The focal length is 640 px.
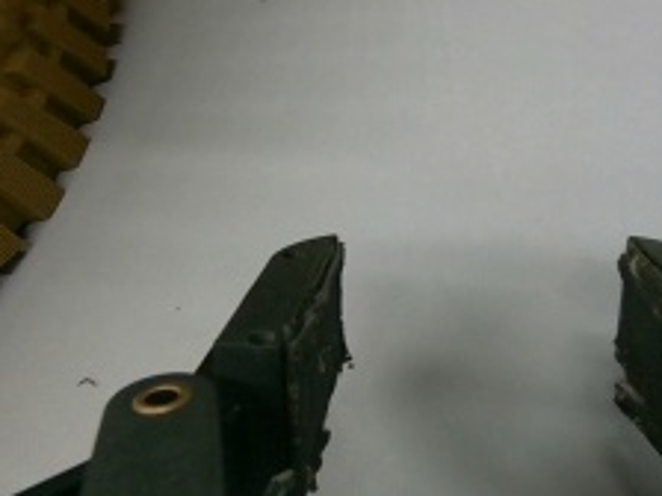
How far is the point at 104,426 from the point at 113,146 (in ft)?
0.463

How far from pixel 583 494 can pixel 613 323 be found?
0.031 metres

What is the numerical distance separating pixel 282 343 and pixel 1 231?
12.4cm

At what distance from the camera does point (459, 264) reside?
0.431ft

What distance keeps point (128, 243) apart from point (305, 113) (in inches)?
2.20

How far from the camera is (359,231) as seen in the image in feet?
0.478

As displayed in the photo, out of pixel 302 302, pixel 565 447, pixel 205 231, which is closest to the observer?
pixel 302 302

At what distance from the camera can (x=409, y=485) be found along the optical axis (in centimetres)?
11.1

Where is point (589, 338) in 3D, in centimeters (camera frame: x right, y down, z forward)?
(4.8, 1.7, 11.3)

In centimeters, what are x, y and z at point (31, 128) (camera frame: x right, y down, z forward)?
(-7.7, -3.1, 18.0)

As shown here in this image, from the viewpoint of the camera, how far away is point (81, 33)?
0.203 metres

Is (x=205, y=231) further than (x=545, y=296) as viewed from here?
Yes

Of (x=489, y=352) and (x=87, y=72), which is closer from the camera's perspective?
(x=489, y=352)

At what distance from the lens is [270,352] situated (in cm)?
7.3

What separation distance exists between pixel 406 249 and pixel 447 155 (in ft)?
0.088

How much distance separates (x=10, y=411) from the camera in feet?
0.504

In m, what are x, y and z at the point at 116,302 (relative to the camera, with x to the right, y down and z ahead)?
(-0.049, 0.013, 0.160)

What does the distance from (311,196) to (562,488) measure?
0.087 meters

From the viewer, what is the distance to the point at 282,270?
3.60 inches

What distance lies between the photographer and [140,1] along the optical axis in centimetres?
23.7

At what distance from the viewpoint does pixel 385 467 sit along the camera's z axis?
114mm

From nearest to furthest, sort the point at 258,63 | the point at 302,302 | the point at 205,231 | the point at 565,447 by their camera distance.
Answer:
the point at 302,302
the point at 565,447
the point at 205,231
the point at 258,63
